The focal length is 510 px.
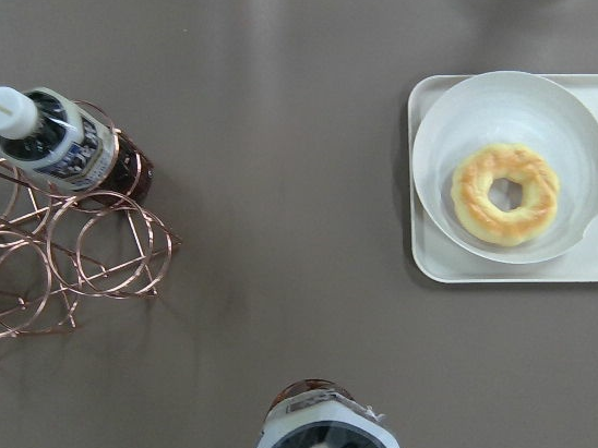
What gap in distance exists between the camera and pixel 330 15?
576 millimetres

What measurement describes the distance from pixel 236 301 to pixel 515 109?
355 millimetres

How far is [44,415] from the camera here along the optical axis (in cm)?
48.8

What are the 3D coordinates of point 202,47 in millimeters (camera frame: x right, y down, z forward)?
(-107, -196, 569)

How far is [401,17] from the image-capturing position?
574 mm

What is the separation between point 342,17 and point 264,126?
0.154 metres

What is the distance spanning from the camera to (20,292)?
514 millimetres

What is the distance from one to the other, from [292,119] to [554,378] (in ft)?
1.221

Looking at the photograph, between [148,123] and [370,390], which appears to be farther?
[148,123]

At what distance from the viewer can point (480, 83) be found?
535 millimetres

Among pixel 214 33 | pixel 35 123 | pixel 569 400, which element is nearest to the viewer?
pixel 35 123

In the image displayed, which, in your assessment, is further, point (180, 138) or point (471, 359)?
point (180, 138)

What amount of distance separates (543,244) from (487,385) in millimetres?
151

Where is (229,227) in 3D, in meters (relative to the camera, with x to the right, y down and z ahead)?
(-0.072, 0.003, 0.526)

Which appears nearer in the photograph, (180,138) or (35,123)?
(35,123)

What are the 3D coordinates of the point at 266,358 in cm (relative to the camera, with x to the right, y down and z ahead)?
(-3.2, 13.3, 49.8)

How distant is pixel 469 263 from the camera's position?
513 millimetres

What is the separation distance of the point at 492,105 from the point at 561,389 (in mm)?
296

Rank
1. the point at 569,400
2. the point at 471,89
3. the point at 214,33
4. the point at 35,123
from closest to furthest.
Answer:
the point at 35,123 < the point at 569,400 < the point at 471,89 < the point at 214,33

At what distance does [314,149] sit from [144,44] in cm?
22.6

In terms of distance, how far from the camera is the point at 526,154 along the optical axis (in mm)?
506

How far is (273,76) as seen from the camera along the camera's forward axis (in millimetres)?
560

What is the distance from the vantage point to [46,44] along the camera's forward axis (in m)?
0.572
